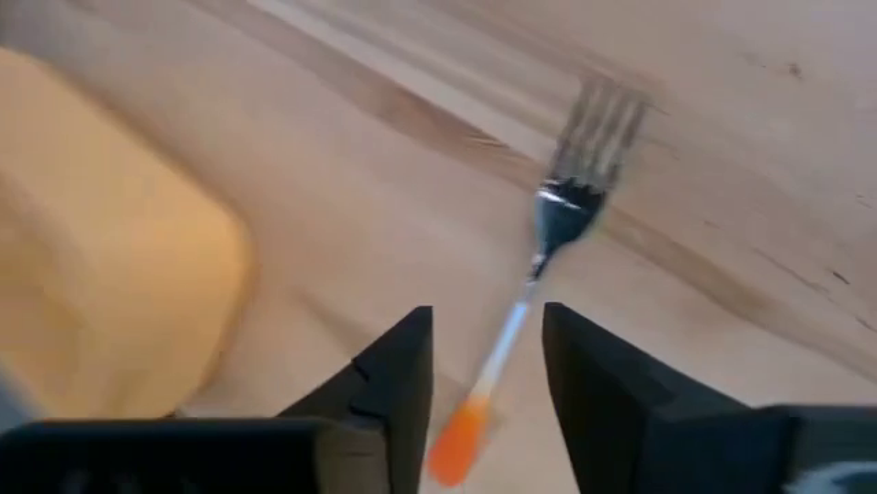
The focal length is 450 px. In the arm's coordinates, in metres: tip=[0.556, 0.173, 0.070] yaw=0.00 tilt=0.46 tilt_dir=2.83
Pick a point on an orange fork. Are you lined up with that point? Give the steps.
Orange fork: pixel (567, 212)
Going straight down, the gripper lands at: (549, 262)
Offset right in the picture ≈ 0.006 m
Offset up in the picture ≈ 0.019 m
Picture right, in the arm's axes = (cos(yaw), sin(yaw)) = (cos(0.00), sin(0.00)) = (1.000, 0.000)
Picture up, in the arm's axes = (-sin(yaw), cos(yaw)) = (0.000, 1.000)
Move = offset right × picture right + offset up × picture up = 0.006 × (1.000, 0.000) + 0.019 × (0.000, 1.000) = (0.006, 0.019) m
Target = tip + move = (0.556, 0.173) + (0.006, 0.019) = (0.562, 0.192) m
Distance to move = √(0.006² + 0.019²) = 0.01992 m
Lined up (within 0.02 m)? 0.01992 < 0.02, so yes
